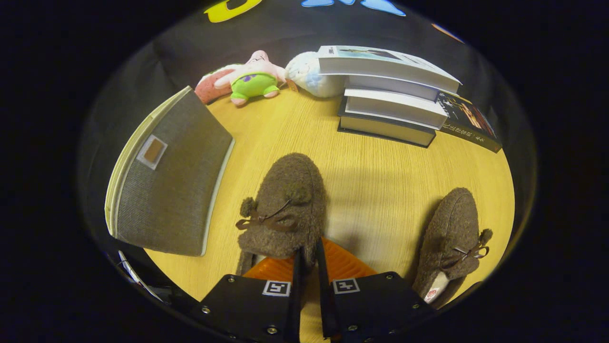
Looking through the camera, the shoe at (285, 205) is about 13.2 cm away.
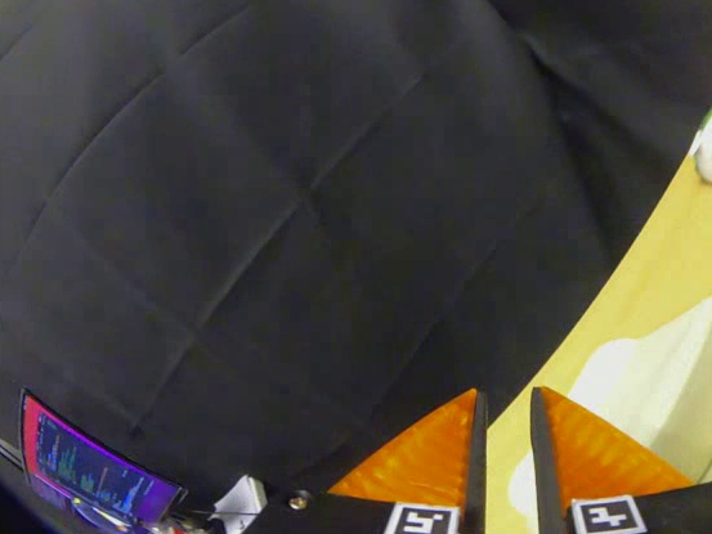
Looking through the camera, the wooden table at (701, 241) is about 39.2 cm away.
